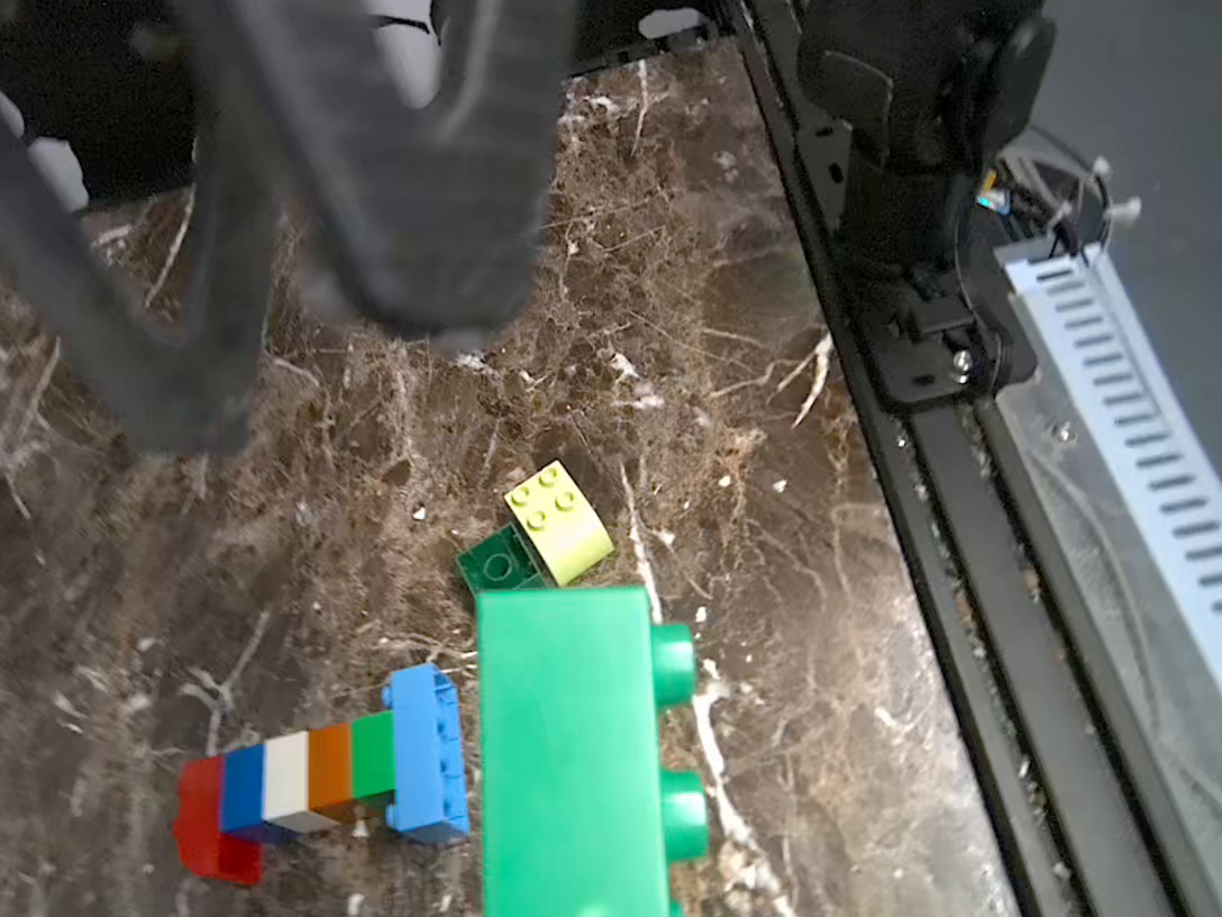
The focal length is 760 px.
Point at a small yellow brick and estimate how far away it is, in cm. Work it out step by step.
Pixel: (570, 537)
Opposite edges: (530, 475), (588, 568)
Size in pixels = sqrt((588 - 530)^2 + (568 - 475)^2) = 110 px
Real size: about 5.2 cm
Depth = focal length * real size / size in pixels = 760 * 5.2 / 110 = 35.9 cm
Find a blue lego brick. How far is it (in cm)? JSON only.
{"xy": [427, 814], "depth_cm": 29.9}
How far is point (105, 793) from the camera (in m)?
0.366
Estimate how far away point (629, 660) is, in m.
0.080
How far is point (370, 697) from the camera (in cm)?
36.1
